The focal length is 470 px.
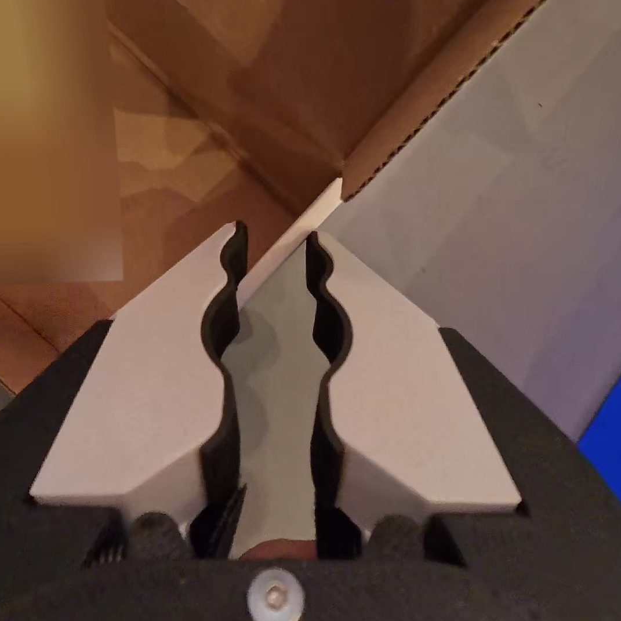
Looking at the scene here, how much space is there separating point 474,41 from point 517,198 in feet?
0.449

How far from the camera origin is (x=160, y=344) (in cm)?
8.7

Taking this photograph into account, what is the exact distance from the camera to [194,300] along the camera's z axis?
0.323 ft

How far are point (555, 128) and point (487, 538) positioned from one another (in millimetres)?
209

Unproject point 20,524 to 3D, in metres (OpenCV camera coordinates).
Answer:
(-0.038, 0.027, 0.059)

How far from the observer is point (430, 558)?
68mm

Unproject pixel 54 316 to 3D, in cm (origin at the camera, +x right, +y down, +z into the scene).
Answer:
(-9.5, 0.2, 16.5)

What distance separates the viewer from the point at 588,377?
0.674 feet

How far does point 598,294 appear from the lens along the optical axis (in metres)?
0.211

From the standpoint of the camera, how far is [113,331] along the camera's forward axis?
8.9cm

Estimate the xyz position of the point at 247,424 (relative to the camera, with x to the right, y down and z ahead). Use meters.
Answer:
(-0.025, 0.042, 0.177)

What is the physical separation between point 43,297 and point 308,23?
0.130 metres

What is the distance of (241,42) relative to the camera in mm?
128

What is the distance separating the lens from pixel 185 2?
12.9 cm

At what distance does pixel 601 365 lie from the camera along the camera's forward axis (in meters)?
0.207
